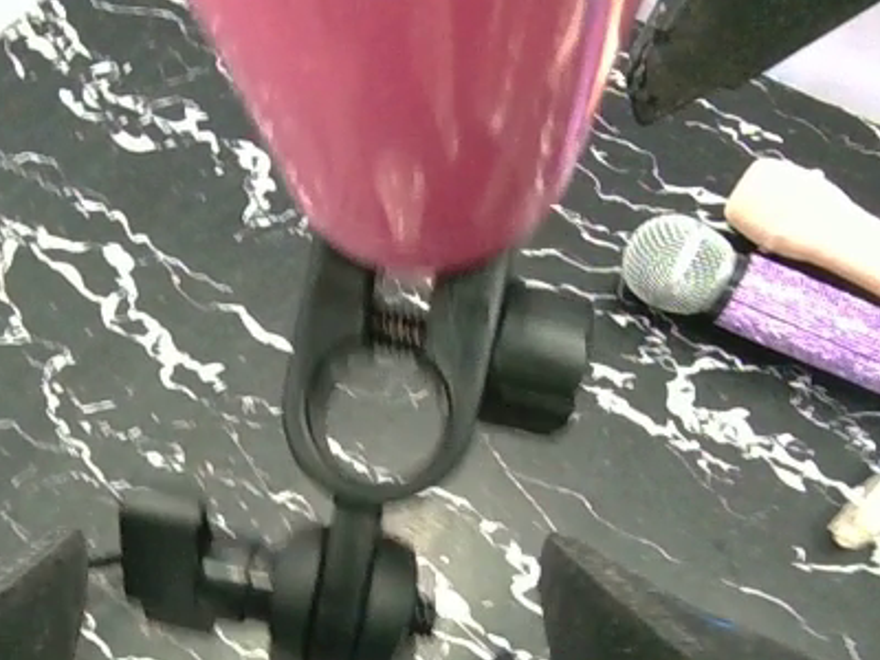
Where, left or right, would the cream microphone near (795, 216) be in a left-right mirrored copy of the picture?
left
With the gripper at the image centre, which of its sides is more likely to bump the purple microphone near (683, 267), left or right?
right
